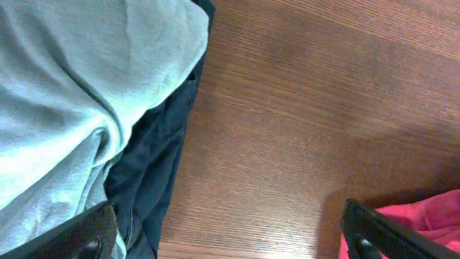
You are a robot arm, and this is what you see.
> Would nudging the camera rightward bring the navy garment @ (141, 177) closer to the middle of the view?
No
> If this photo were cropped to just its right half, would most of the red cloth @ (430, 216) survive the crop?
Yes
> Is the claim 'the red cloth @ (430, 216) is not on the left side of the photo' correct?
Yes
